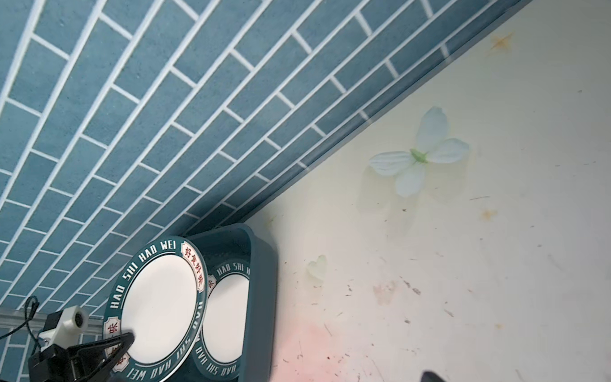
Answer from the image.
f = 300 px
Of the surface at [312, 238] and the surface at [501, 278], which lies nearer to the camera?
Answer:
surface at [501, 278]
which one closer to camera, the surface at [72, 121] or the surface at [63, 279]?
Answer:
surface at [72, 121]
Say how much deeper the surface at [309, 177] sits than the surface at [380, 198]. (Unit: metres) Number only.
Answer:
0.091
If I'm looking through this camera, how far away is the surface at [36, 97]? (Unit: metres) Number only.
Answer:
0.329
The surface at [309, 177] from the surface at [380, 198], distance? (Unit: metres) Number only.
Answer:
0.133
